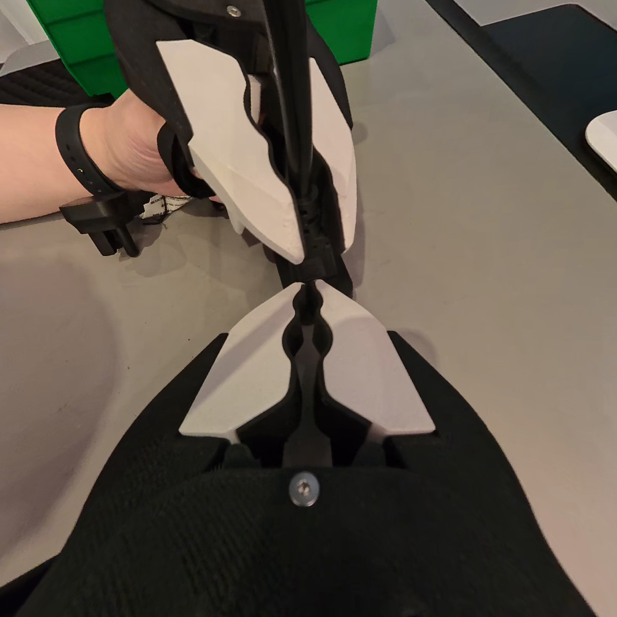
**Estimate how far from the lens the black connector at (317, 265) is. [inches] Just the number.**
4.8

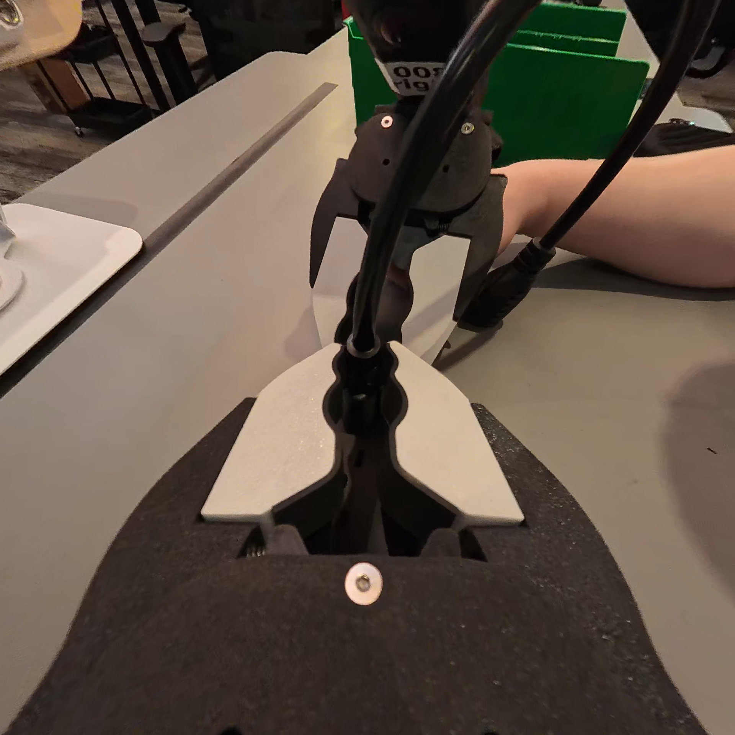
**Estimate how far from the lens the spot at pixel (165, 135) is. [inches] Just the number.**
15.2

